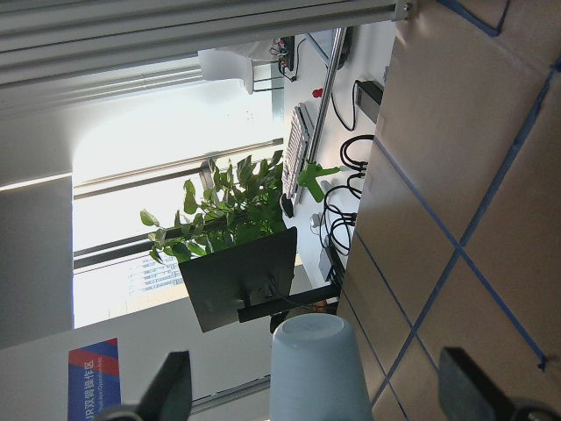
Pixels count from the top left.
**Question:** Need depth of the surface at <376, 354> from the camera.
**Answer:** 918 mm.

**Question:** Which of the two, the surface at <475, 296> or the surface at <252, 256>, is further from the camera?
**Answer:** The surface at <252, 256>.

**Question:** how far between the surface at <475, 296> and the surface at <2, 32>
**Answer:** 591 mm.

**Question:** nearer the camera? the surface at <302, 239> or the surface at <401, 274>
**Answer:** The surface at <401, 274>.

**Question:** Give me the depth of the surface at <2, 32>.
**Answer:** 371 mm.

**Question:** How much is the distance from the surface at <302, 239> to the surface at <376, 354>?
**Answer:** 710 mm.

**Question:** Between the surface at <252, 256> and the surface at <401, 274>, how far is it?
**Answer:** 474 mm.

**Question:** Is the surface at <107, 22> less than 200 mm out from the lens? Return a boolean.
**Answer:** False

